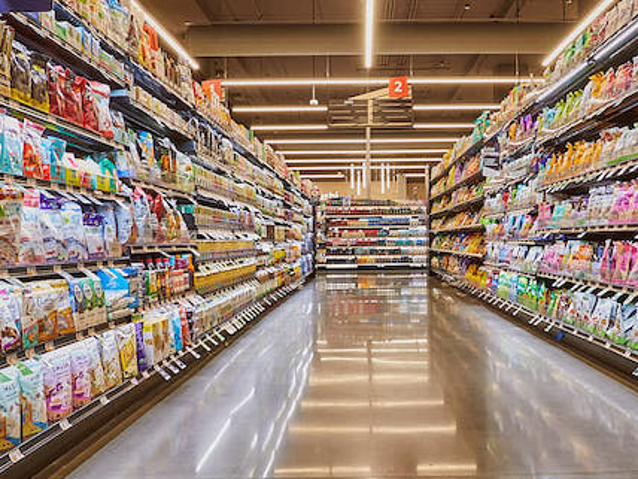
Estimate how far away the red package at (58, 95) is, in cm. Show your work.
Edge pixels: (55, 66), (58, 116)
Actual span ≈ 25.1 cm
Span in pixels = sqrt((58 - 55)^2 + (116 - 66)^2) = 50 px
Focal length ≈ 590 px
Distance from the camera = focal length * actual span / span in pixels = 590 * 25.1 / 50 = 296.2 cm
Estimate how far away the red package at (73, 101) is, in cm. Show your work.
Edge pixels: (74, 75), (73, 123)
Actual span ≈ 24.9 cm
Span in pixels = sqrt((74 - 73)^2 + (123 - 75)^2) = 48 px
Distance from the camera = focal length * actual span / span in pixels = 590 * 24.9 / 48 = 306.1 cm
